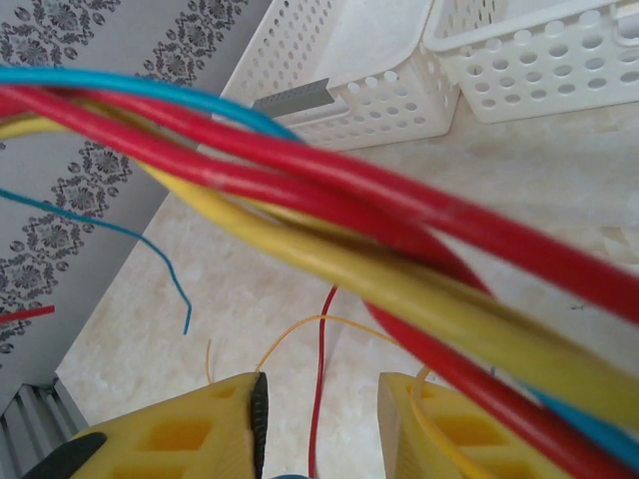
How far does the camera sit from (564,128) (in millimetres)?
243

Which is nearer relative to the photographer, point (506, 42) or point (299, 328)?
point (506, 42)

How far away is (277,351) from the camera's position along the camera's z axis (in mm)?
290

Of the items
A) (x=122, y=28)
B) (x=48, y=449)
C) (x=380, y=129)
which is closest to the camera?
(x=380, y=129)

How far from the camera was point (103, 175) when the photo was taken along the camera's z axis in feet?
1.76

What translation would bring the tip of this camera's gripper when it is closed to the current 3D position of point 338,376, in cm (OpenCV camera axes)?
(1.2, 4.9, 15.7)

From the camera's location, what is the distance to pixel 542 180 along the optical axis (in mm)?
235

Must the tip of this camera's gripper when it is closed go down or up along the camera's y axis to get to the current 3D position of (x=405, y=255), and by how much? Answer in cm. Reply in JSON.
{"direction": "up", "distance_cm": 3.4}

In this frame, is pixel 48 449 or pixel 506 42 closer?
pixel 506 42

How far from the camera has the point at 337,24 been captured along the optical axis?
482 millimetres

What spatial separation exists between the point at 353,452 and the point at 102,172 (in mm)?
497

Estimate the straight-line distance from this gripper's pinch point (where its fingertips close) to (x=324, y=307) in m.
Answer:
0.19

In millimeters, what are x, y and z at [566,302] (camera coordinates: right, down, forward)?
(124, 30, 196)

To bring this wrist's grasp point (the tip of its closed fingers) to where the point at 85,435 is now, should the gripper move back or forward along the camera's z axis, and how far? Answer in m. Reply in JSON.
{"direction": "back", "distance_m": 0.029}

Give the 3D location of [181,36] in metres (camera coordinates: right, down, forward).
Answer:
(-0.207, -0.309, 0.580)

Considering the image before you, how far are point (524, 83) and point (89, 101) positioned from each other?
0.24m

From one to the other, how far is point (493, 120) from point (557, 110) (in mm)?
39

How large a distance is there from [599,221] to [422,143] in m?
0.14

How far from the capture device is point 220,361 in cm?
31.8

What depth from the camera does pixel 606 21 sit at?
18.2 cm

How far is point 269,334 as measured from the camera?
30.2 cm

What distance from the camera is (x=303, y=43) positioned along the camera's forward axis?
17.58 inches

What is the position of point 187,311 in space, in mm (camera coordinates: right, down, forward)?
(-128, 66, 378)

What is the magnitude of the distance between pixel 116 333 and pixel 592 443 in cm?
47.3

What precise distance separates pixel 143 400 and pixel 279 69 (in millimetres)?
355

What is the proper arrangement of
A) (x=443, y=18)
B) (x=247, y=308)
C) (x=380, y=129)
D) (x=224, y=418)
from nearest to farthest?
1. (x=224, y=418)
2. (x=443, y=18)
3. (x=380, y=129)
4. (x=247, y=308)

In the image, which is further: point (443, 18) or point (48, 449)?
point (48, 449)
